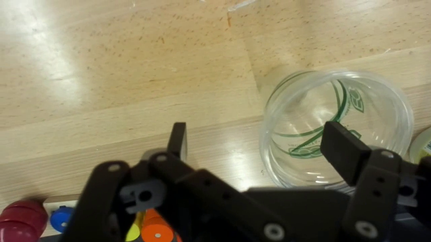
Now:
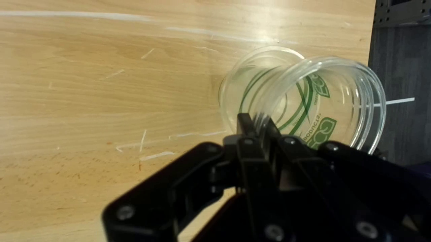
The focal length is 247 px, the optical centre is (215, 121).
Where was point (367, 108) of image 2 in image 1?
moved
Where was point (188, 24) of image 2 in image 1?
out of view
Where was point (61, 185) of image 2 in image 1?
[147, 52]
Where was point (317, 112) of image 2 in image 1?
moved
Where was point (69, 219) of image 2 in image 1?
[164, 92]
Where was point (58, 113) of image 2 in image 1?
out of view
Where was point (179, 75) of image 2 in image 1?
out of view
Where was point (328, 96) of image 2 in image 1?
moved
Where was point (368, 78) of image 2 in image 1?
moved
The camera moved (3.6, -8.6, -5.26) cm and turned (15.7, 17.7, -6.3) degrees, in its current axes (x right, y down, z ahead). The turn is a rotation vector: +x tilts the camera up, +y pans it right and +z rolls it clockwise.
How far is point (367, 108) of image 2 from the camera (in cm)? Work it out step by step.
Match in image 1: it moved, so can't triangulate
Depth ≈ 19.0 cm
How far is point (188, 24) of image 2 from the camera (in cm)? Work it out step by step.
Match in image 1: out of view, so can't triangulate
Depth ≈ 28.9 cm
